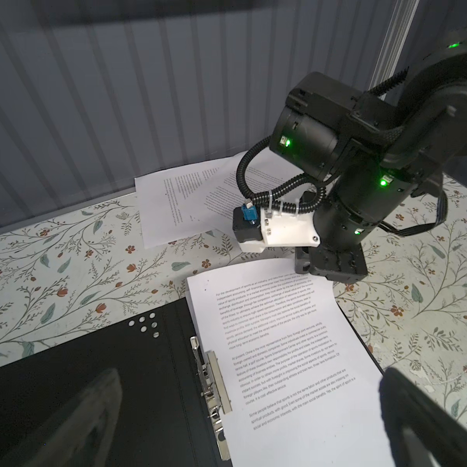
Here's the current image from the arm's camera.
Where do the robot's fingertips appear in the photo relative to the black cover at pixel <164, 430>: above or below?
above
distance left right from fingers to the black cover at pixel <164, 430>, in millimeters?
97 millimeters left
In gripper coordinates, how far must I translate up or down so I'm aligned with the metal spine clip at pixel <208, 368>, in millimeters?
209 millimeters down
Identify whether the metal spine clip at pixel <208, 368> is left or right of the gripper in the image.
left
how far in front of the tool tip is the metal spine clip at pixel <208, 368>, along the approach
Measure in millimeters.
around 168 millimeters
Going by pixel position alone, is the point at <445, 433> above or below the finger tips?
below
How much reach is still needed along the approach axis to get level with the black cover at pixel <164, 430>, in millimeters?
around 117 millimeters
